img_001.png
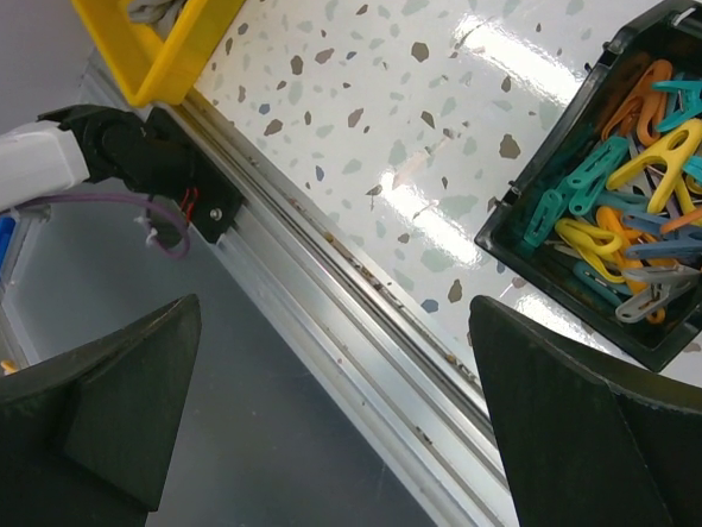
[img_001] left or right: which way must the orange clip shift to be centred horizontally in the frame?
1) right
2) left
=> 2
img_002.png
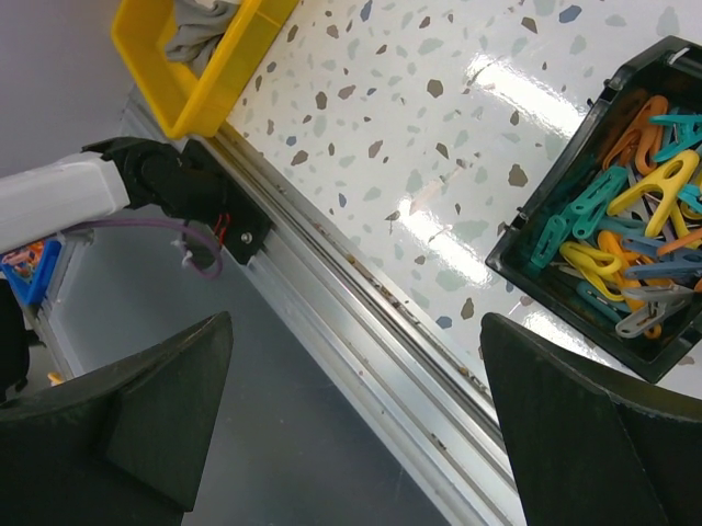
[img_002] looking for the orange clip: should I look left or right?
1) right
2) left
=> 1
